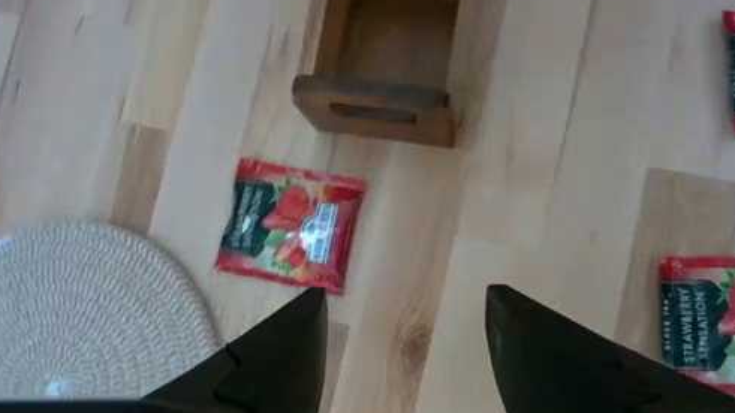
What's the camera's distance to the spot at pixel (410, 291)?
From the lens, the spot at pixel (410, 291) is about 257mm away.
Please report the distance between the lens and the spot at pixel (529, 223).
Measured from the camera, the spot at pixel (529, 223) is 253mm away.
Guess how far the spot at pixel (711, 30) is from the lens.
The scene depth at the spot at pixel (711, 30) is 253mm.
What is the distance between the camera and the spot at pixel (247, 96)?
The estimated depth of the spot at pixel (247, 96) from the camera is 288mm.
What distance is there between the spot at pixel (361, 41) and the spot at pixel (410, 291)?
Measured point to point, the spot at pixel (361, 41) and the spot at pixel (410, 291) are 141mm apart.
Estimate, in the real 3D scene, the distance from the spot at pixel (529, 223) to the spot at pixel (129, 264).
The direct distance between the spot at pixel (529, 223) and the spot at pixel (129, 264) works out to 224mm.
